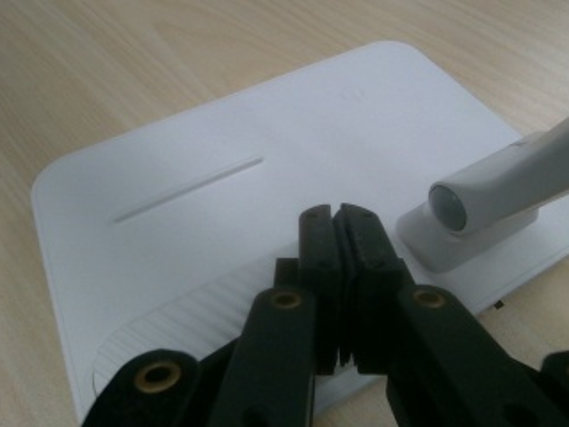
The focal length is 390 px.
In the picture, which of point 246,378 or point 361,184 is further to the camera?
point 361,184

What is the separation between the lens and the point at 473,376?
51 mm

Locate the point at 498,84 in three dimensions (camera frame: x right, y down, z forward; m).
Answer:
(0.104, -0.062, 0.182)

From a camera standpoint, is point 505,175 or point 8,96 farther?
point 8,96

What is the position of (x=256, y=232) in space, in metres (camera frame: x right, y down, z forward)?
(-0.009, 0.006, 0.129)

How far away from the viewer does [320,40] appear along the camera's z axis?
0.660 ft

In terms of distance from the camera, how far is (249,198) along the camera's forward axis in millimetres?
136

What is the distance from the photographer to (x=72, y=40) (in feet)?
0.671

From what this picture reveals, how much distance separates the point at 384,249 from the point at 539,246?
7.4 cm

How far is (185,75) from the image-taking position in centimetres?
18.9

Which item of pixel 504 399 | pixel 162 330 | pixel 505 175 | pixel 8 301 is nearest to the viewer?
pixel 504 399

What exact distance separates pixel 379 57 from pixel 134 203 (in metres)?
0.122

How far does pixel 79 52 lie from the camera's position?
199 millimetres

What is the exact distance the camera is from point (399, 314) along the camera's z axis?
0.068 metres

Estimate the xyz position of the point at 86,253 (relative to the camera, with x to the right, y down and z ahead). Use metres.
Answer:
(-0.064, 0.013, 0.127)

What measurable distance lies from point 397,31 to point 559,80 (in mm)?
84

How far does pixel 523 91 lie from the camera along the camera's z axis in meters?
0.179

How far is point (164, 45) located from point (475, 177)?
0.566 feet

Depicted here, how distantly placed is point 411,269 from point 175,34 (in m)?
0.171

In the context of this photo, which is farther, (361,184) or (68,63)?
(68,63)

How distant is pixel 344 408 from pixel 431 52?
17.2 centimetres

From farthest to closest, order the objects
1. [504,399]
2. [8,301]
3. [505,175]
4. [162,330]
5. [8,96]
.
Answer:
1. [8,96]
2. [8,301]
3. [162,330]
4. [505,175]
5. [504,399]

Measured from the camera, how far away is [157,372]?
0.190 ft
